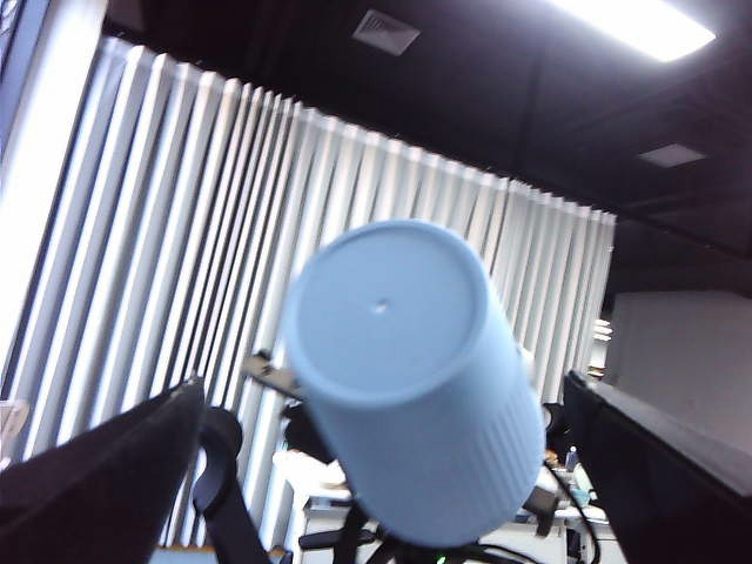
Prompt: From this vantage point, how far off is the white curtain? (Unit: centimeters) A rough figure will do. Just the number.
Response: 261

